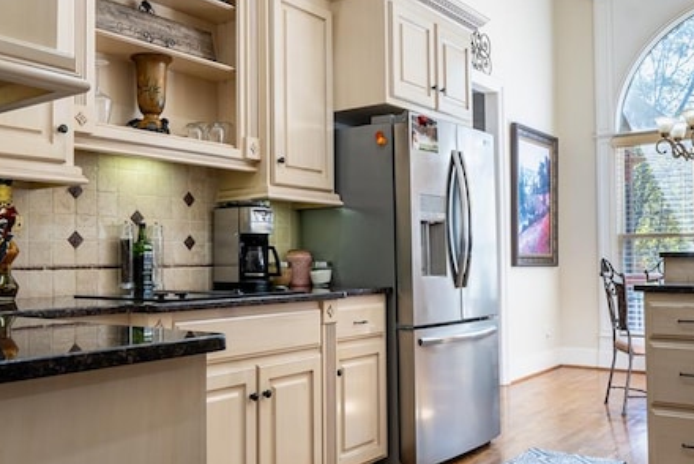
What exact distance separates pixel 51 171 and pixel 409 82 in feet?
6.18

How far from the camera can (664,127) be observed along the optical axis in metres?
4.67

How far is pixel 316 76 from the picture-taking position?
3469 millimetres

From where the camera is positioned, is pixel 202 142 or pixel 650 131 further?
pixel 650 131

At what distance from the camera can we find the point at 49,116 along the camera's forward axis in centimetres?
235

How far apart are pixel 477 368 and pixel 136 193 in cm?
195

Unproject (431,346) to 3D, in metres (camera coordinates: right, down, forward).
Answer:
(0.40, 0.55, 3.38)

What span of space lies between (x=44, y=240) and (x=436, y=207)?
1792 mm

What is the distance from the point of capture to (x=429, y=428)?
3349 millimetres

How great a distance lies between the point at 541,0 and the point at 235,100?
173 inches

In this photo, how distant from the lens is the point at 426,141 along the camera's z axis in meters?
3.45

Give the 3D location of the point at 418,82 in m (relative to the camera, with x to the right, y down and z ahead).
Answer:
(0.37, -0.77, 3.68)

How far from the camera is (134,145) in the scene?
270cm

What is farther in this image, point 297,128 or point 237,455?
point 297,128

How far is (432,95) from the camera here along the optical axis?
3.79 m

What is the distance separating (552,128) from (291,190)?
412 cm

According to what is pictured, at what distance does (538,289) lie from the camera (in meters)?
6.22

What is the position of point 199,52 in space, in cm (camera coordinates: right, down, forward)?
(-65, -79, 315)

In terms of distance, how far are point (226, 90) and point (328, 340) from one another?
4.02ft

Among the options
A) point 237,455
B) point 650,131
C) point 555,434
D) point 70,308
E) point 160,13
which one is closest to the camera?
point 70,308

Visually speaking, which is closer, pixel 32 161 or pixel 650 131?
pixel 32 161

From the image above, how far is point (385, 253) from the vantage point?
335cm

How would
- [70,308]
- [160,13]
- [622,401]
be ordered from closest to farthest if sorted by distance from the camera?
[70,308], [160,13], [622,401]
